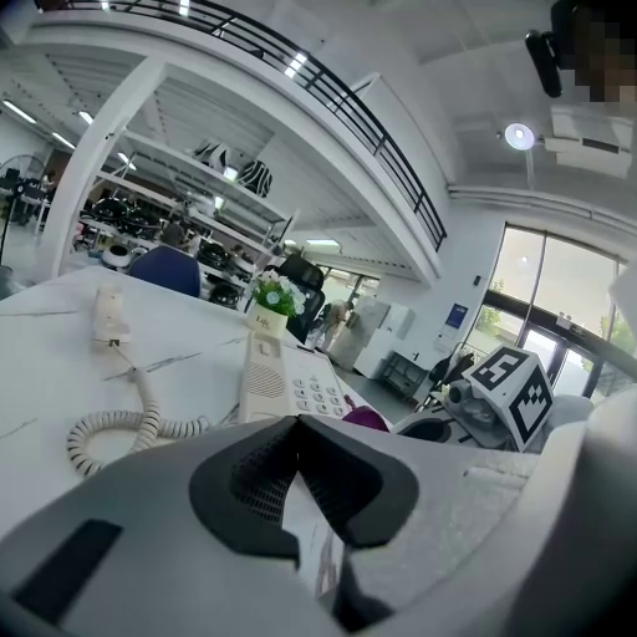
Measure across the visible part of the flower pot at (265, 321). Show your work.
Physical span ≈ 11.7 cm
Opposite edges: (249, 313), (284, 329)
Span in the image = √((284 − 249)² + (329 − 313)²) = 38 px
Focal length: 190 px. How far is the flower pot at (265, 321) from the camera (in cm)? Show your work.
Depth = focal length × physical span ÷ span in the image = 190 × 11.7 ÷ 38 = 58.5 cm
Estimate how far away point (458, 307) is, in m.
2.87
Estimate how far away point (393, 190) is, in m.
2.02
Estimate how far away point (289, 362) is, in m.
0.29
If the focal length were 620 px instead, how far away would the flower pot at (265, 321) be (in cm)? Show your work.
Depth = focal length × physical span ÷ span in the image = 620 × 11.7 ÷ 38 = 190.9 cm
